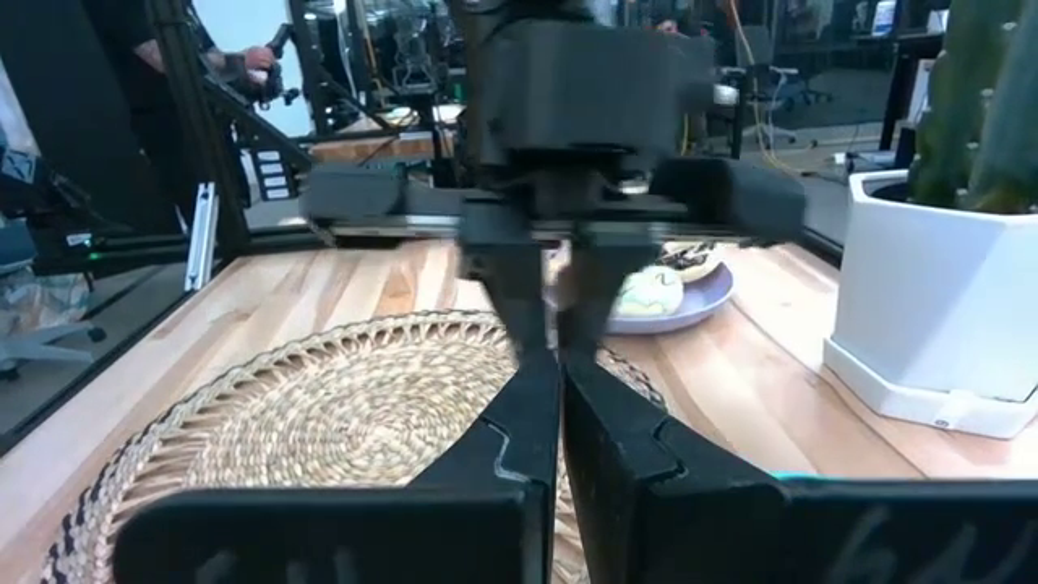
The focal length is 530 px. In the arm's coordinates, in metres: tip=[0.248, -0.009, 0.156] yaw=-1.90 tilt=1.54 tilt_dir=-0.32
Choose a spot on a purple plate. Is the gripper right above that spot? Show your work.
Purple plate: at (707, 292)
Where the gripper would land: below the picture
Gap right in the picture ≈ 0.151 m
Gap up in the picture ≈ 0.369 m
Picture right, in the arm's axes = (cos(yaw), sin(yaw)) = (cos(-1.90), sin(-1.90)) = (-0.323, -0.946)
Picture up, in the arm's axes = (-sin(yaw), cos(yaw)) = (0.946, -0.323)
Move = gap right × picture right + gap up × picture up = 0.151 × (-0.323, -0.946) + 0.369 × (0.946, -0.323) = (0.300, -0.262) m
New position = tip + move = (0.248, -0.009) + (0.300, -0.262) = (0.548, -0.271) m
Distance to move = √(0.300² + (-0.262)²) = 0.398 m
Lined up (within 0.02 m)? 0.398 ≥ 0.02, so no
